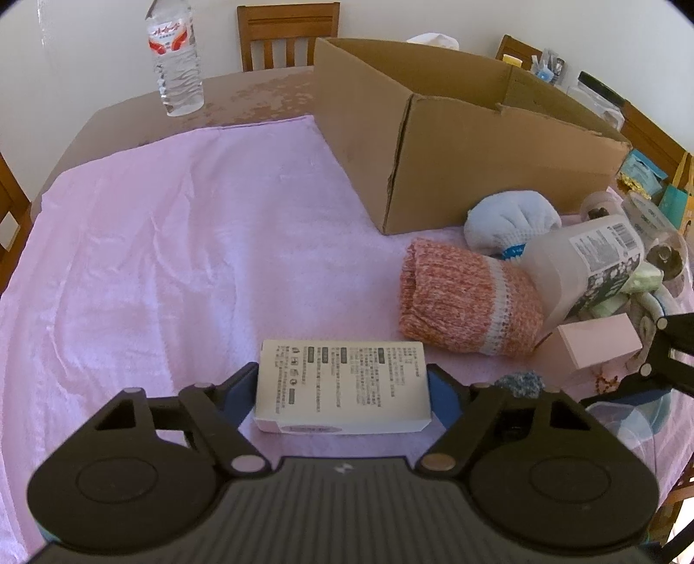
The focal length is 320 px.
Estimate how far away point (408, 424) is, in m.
0.119
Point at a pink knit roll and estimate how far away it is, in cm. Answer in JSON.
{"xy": [469, 295], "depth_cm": 15.3}
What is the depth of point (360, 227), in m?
0.221
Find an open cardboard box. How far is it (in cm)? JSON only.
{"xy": [456, 129], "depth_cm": 15.7}
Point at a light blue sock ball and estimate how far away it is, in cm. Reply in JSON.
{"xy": [512, 221], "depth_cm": 19.5}
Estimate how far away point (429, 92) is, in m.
0.329
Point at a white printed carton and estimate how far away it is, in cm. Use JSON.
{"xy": [342, 382], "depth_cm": 12.5}
